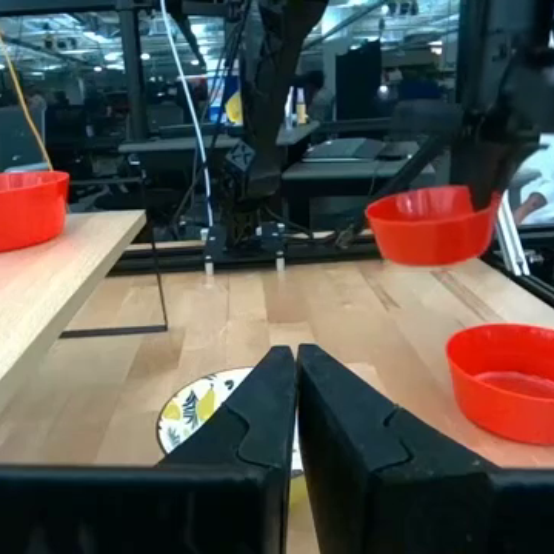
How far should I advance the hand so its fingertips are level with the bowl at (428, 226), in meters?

Approx. 0.320 meters.

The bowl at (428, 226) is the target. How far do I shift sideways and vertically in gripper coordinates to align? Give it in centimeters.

14.2 centimeters to the right, then 4.6 centimeters down.

